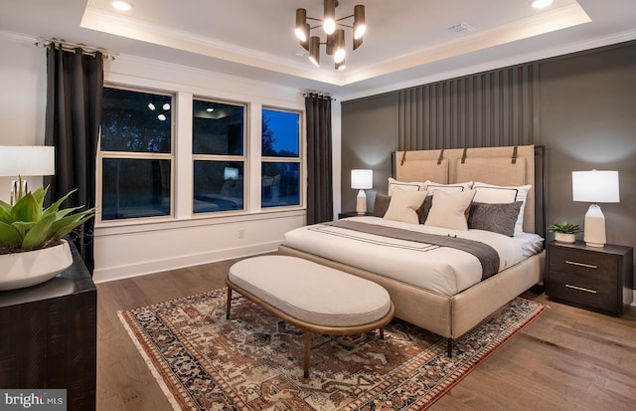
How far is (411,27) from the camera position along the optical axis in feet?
11.5

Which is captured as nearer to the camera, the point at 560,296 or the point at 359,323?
the point at 359,323

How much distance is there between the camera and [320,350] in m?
2.35

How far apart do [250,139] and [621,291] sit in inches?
171

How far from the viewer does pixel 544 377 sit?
207 centimetres

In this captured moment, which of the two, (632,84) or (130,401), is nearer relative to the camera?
(130,401)

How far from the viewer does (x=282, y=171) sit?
18.2 feet

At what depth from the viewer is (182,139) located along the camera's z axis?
432 cm

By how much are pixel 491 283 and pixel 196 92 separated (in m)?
3.85

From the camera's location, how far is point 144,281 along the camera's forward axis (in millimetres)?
3838

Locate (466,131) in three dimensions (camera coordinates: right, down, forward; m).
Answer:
(1.83, -0.91, 4.32)

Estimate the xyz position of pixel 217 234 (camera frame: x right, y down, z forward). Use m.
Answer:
(-1.35, 0.39, 4.70)

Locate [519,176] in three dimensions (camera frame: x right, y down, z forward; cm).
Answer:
(217, -31, 378)

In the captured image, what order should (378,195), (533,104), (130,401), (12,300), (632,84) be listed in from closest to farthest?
(12,300)
(130,401)
(632,84)
(533,104)
(378,195)

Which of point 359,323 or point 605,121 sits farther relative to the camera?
point 605,121

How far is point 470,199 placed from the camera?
3.62 m

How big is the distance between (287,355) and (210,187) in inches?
120

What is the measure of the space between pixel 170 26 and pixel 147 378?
318 cm

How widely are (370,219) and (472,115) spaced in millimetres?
1772

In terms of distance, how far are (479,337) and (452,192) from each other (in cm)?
169

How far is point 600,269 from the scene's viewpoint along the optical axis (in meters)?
2.96

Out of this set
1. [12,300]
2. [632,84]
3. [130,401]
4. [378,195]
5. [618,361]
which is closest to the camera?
[12,300]

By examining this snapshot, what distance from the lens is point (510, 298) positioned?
9.52 ft
